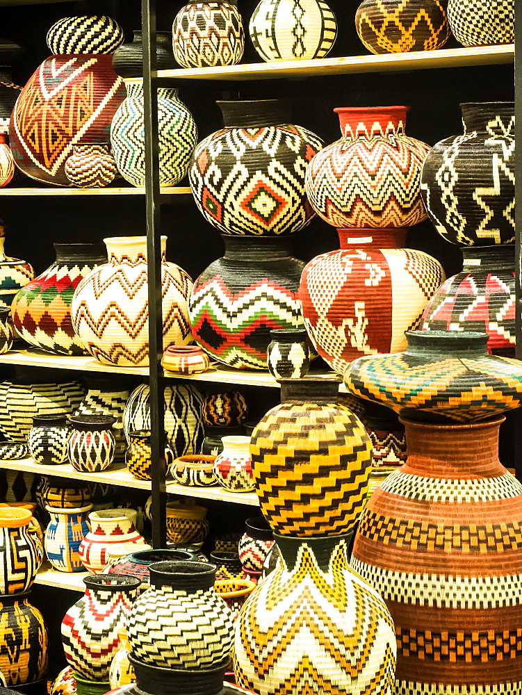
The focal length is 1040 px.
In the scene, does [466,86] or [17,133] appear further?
[17,133]

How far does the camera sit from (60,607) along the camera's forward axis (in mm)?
3758

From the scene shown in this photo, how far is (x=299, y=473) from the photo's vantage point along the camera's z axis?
150 cm

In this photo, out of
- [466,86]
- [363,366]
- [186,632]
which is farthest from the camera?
[466,86]

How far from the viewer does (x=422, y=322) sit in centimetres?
247

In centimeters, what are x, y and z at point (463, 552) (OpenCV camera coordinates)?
(32, 32, 164)

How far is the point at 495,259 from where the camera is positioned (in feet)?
7.91

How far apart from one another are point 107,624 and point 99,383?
112cm

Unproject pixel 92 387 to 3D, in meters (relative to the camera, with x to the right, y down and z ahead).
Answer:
(-0.57, 0.13, 3.49)

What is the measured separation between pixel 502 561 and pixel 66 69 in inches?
94.4

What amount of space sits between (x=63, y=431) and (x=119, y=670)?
1387 mm

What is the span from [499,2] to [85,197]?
6.05ft

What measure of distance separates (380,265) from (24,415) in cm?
155

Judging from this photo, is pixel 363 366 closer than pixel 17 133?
Yes

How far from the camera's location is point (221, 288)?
2902mm

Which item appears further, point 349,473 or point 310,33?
point 310,33

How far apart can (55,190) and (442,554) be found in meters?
2.12

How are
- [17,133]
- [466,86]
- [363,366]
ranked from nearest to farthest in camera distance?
[363,366] < [466,86] < [17,133]

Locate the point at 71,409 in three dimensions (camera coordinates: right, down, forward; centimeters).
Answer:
(-66, 22, 363)

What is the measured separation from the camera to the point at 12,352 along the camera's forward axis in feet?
11.8

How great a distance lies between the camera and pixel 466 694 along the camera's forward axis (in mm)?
1645

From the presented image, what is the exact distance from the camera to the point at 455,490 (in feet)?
5.52

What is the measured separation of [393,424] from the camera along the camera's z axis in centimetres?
267
